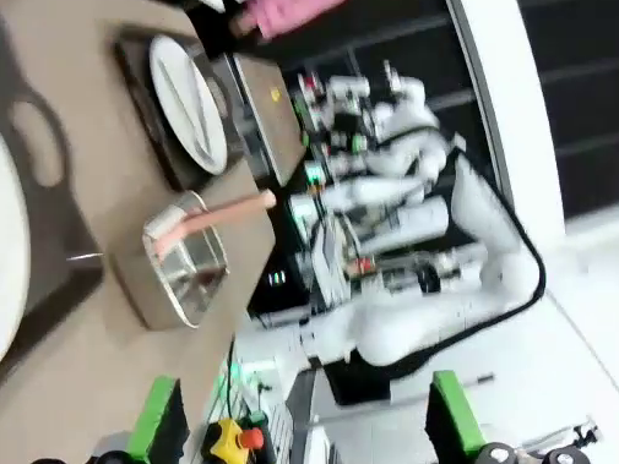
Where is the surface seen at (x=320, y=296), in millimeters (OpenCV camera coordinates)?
(54, 314, 2143)

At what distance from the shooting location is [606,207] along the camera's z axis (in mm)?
3970

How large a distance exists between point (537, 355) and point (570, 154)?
2113mm

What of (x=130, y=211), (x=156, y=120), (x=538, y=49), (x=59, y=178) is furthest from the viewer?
(x=538, y=49)

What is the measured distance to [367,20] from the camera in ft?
13.27

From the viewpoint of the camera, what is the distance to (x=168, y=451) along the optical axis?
0.367ft

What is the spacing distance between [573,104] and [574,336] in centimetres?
223.2

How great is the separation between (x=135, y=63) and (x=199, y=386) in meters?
0.48

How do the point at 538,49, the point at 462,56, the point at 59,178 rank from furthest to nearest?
the point at 462,56, the point at 538,49, the point at 59,178

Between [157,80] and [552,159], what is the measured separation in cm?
423.5

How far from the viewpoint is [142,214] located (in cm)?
53.2

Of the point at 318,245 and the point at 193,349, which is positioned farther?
the point at 318,245

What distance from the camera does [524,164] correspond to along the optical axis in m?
4.00

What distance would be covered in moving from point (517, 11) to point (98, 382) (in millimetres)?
4387

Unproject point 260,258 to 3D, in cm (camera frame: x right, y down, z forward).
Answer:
(-10.4, 5.7, 93.8)

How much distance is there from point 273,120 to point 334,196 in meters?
0.48

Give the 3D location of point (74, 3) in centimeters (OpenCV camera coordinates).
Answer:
(-30.5, -30.7, 47.5)

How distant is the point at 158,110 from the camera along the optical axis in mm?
654

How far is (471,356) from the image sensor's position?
324.1 centimetres

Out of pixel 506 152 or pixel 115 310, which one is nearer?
pixel 115 310

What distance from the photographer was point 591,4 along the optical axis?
3.30 meters

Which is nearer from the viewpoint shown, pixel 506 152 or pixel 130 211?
pixel 130 211

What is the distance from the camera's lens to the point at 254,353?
39.21 inches
